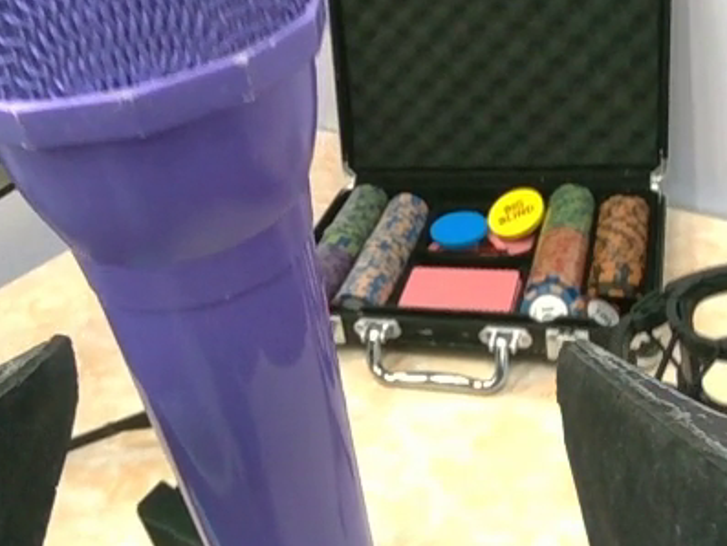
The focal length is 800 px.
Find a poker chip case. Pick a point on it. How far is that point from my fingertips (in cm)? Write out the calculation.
Where the fingertips would meet: at (316, 357), depth ≈ 14.9 cm
Poker chip case: at (500, 41), depth ≈ 70.5 cm
Forward = object depth - fingertip depth = 70.5 - 14.9 = 55.6 cm
Right of the fingertips ≈ 14.9 cm
Down from the fingertips ≈ -20.4 cm
Total distance = √(forward² + right² + down²) = √(55.6² + 14.9² + (-20.4)²) = 61.1 cm
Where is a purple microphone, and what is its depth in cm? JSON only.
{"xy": [129, 4], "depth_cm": 8.3}
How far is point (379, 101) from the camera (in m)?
0.765
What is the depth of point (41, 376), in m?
0.130
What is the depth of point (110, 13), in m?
0.084
